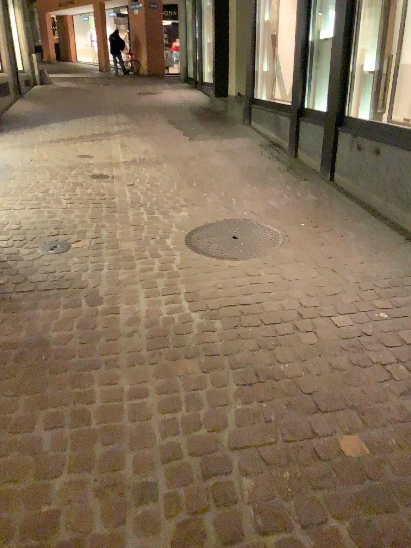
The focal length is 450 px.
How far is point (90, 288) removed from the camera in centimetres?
263

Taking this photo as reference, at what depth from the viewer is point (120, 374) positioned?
1.97 m

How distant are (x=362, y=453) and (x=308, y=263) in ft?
4.87

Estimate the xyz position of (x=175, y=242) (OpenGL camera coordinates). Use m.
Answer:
(-0.21, 0.19, -3.24)

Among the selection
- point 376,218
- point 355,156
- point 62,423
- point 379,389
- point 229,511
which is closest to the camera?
point 229,511

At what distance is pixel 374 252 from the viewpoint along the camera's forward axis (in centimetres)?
300

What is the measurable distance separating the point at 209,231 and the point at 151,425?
1916 mm

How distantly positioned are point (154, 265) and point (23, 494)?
1662 millimetres

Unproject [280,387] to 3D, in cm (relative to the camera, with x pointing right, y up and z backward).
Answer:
(31, -49, -186)

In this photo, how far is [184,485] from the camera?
148cm

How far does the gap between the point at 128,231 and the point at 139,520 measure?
2.32 meters

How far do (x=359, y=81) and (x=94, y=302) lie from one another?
3.13 m

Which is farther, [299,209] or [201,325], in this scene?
[299,209]

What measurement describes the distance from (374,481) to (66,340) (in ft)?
4.76

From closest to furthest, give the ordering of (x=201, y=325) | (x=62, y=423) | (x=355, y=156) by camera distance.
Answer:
1. (x=62, y=423)
2. (x=201, y=325)
3. (x=355, y=156)

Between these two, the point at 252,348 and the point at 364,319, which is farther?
the point at 364,319

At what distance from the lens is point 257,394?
184 centimetres

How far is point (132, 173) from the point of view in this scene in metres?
4.75

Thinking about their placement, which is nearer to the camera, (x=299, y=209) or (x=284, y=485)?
(x=284, y=485)

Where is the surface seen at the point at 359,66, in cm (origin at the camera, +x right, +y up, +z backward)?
(136, 178, -400)

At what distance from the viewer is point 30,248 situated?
10.2 ft

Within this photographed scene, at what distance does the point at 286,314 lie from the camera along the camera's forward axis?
236cm

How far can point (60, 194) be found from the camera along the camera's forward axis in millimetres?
4125
